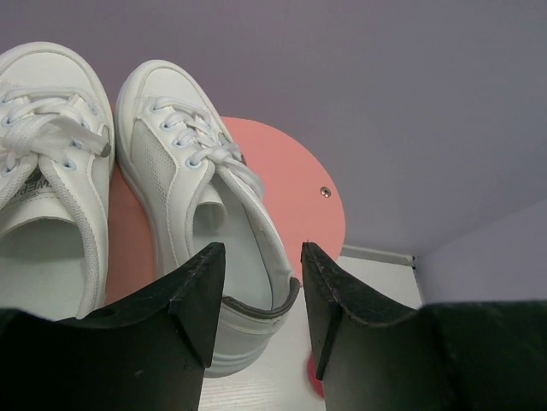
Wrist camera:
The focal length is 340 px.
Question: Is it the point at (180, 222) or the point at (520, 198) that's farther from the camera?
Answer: the point at (520, 198)

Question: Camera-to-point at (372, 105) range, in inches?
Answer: 17.6 inches

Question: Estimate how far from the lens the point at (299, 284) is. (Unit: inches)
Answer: 7.1 inches

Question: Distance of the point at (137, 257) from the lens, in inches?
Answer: 8.8 inches

